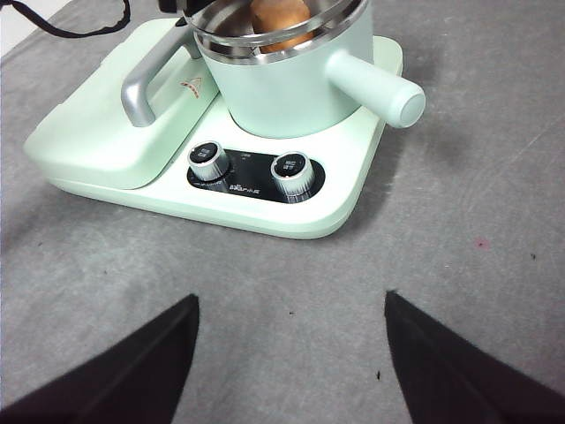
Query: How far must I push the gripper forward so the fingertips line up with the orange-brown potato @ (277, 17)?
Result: approximately 27.7 centimetres
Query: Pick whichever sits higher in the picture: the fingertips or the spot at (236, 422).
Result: the fingertips
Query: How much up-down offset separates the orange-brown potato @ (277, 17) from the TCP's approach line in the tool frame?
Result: 10.3 centimetres up
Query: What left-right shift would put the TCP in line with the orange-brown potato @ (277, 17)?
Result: 1.1 centimetres to the left
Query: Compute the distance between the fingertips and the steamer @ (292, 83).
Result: approximately 24.1 centimetres
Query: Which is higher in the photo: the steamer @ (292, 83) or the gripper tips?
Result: the steamer @ (292, 83)
